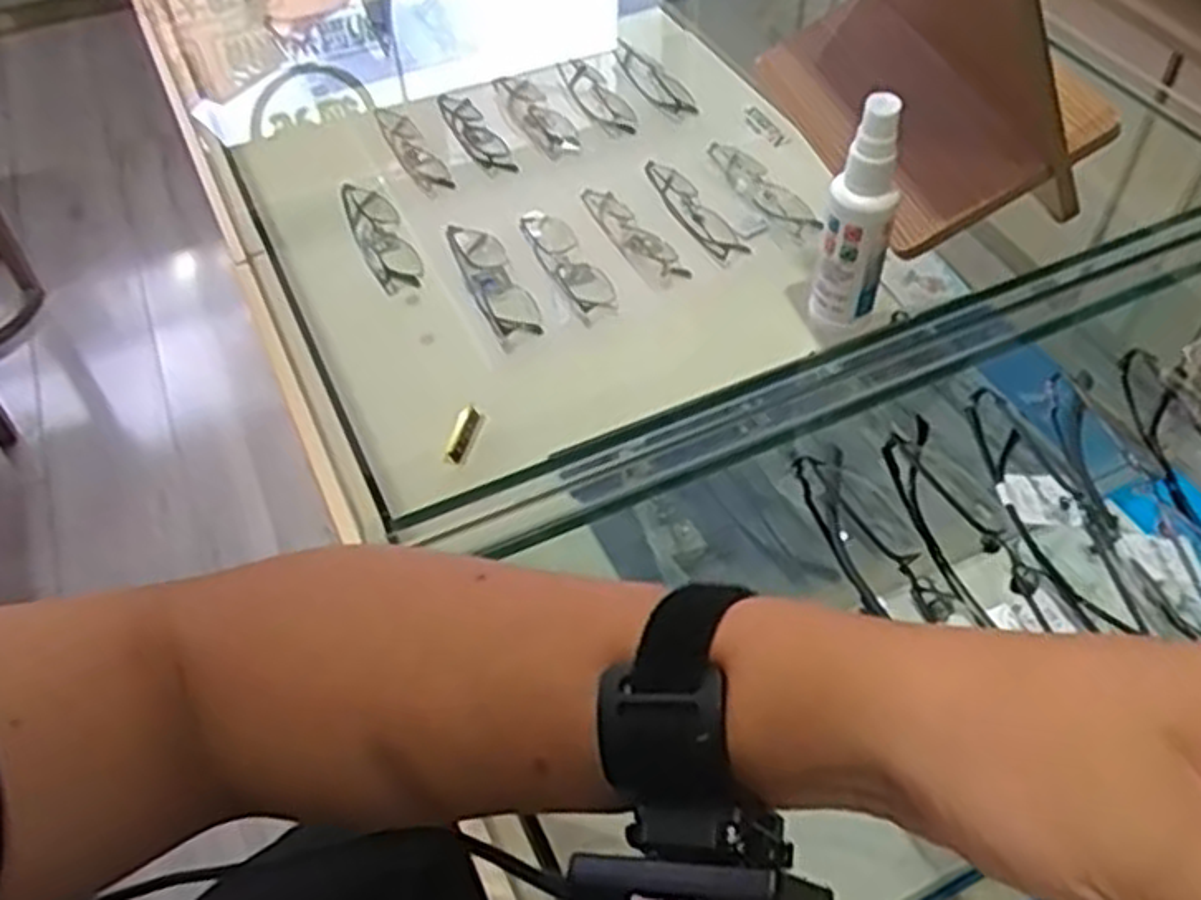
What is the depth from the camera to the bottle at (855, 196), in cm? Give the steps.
Edge pixels: (883, 91), (838, 328)
Physical size across the line of sight: about 10.6 cm
Size in pixels = sqrt((883 - 838)^2 + (328 - 91)^2) = 241 px
Focal length: about 1020 px
Depth = focal length * physical size / size in pixels = 1020 * 10.6 / 241 = 44.9 cm
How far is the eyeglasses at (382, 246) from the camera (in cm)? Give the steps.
Edge pixels: (343, 183), (399, 292)
Physical size across the line of sight: about 10.5 cm
Size in pixels = sqrt((399 - 343)^2 + (292 - 183)^2) = 123 px
Depth = focal length * physical size / size in pixels = 1020 * 10.5 / 123 = 87.1 cm
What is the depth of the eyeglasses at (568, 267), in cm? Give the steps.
Edge pixels: (530, 212), (604, 312)
Physical size across the line of sight: about 10.3 cm
Size in pixels = sqrt((604 - 530)^2 + (312 - 212)^2) = 124 px
Depth = focal length * physical size / size in pixels = 1020 * 10.3 / 124 = 84.7 cm
